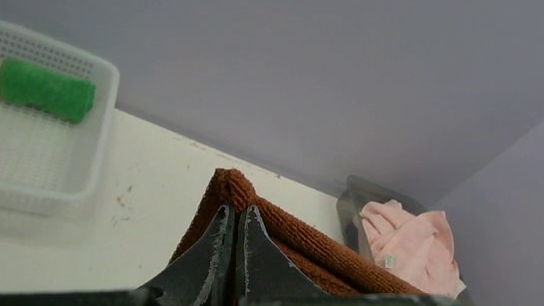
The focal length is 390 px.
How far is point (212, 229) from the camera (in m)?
0.113
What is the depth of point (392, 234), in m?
0.898
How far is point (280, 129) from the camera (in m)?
0.914
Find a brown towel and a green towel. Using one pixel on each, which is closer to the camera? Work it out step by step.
Brown towel: pixel (343, 273), depth ≈ 15.0 cm
Green towel: pixel (24, 84), depth ≈ 66.9 cm
Comparison: 15.0 < 66.9
Closer: brown towel
